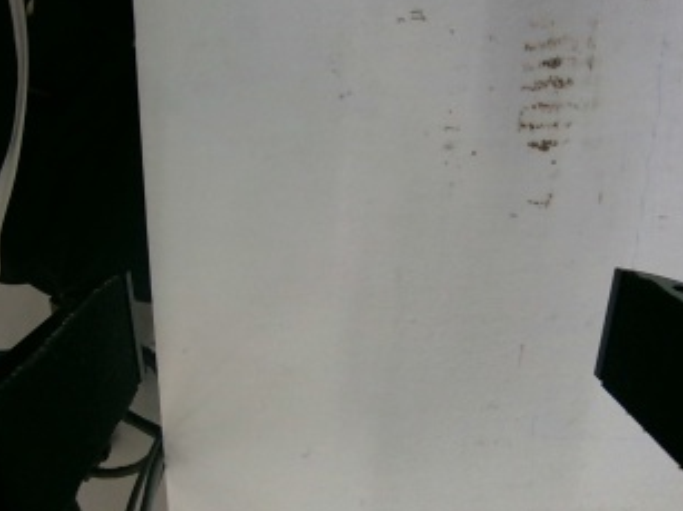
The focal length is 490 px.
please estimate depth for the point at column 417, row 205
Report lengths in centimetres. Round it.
Maybe 29 cm.

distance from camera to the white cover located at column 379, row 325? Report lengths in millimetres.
Looks like 307 mm.

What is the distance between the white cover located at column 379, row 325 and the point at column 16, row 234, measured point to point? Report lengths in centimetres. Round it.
Close to 32 cm.

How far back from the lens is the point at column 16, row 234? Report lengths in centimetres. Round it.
39 cm from the camera.

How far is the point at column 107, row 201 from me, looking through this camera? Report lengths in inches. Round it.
I'd say 16 in.

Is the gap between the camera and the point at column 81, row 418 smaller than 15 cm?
yes

